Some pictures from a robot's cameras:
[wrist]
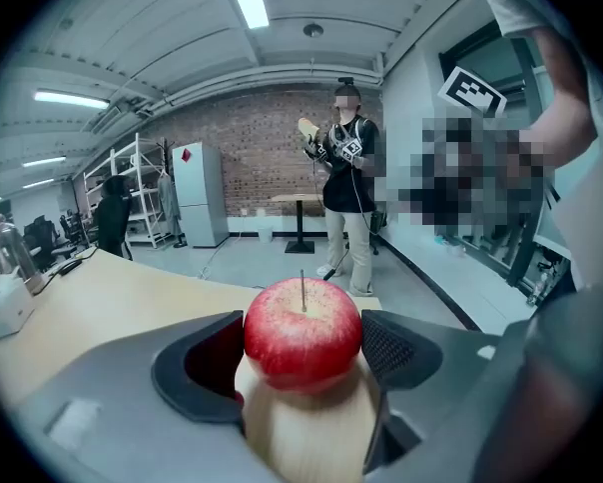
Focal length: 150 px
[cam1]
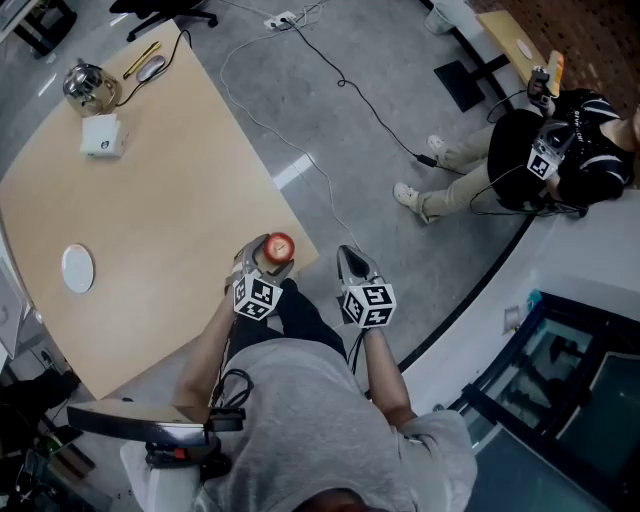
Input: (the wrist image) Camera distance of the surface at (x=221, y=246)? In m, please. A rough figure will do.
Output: Approx. 2.2 metres
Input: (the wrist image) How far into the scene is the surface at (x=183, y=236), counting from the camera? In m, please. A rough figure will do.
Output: Approx. 2.3 metres
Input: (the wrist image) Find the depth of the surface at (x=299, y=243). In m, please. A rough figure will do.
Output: Approx. 2.1 metres
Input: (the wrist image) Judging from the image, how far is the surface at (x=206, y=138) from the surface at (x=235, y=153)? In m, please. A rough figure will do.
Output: Approx. 0.6 metres
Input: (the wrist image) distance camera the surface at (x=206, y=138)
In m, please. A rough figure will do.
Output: Approx. 2.0 metres
